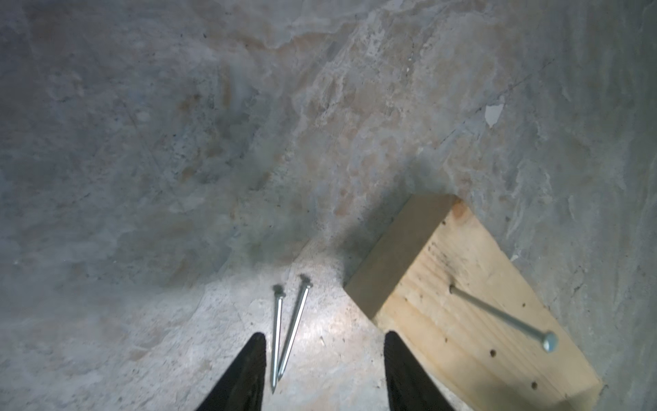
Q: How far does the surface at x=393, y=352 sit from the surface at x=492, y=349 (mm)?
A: Somewhere around 102 mm.
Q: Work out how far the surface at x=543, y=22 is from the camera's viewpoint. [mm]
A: I'd say 184 mm.
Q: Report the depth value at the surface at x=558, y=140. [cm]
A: I'd say 19.9 cm.
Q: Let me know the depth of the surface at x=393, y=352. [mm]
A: That's 81 mm.
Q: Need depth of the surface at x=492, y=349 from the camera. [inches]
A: Looks like 5.5 in.
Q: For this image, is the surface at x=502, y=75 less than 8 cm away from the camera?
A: No
